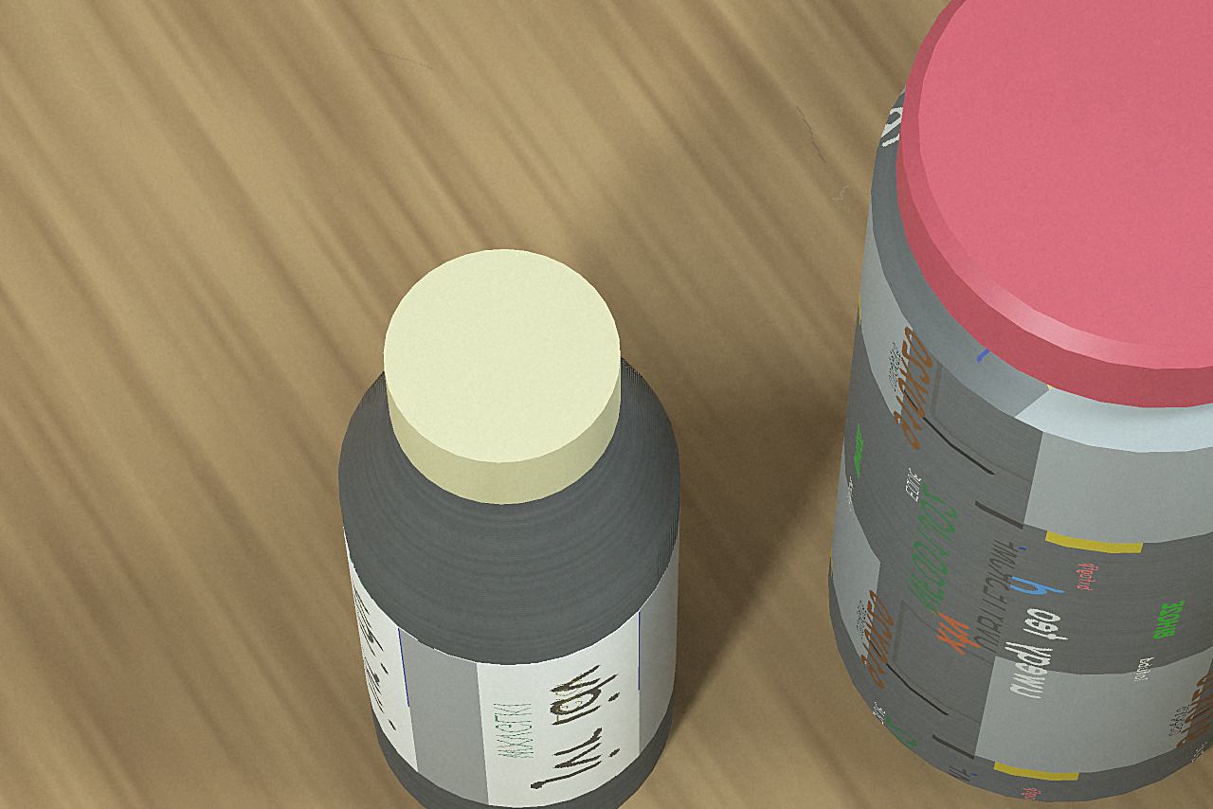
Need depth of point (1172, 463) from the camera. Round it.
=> Around 21in
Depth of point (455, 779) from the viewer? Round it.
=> Around 24in
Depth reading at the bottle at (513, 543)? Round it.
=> Around 22in
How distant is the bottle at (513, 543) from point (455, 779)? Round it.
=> Around 3in
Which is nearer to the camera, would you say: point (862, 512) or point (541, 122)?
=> Point (862, 512)
